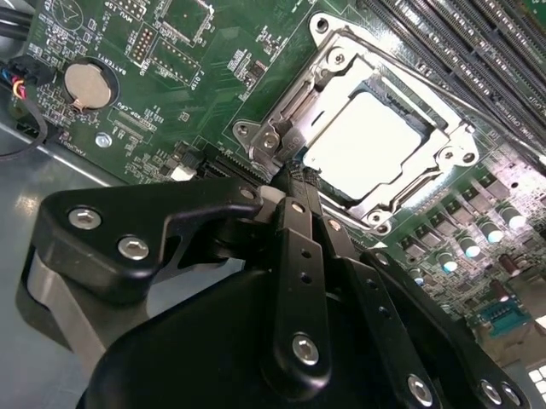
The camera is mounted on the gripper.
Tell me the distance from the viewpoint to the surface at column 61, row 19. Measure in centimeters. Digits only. 13.7
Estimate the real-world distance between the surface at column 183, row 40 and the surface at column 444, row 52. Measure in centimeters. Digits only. 10.6
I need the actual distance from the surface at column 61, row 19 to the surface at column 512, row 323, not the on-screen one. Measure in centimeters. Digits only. 29.1
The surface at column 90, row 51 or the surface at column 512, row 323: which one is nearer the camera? surface at column 90, row 51
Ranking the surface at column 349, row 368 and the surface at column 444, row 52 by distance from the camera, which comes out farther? surface at column 444, row 52
